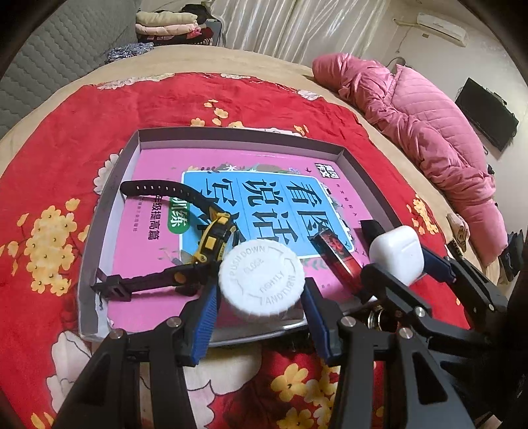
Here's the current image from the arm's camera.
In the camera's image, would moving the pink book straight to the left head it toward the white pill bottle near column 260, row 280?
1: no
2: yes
1
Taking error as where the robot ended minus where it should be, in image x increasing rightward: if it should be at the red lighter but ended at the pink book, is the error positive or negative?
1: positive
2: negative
2
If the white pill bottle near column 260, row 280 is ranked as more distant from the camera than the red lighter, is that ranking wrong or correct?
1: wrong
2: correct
1
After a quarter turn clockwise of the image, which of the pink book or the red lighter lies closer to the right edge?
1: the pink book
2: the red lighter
1
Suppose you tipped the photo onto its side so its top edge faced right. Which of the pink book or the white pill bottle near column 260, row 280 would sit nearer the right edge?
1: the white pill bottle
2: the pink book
2
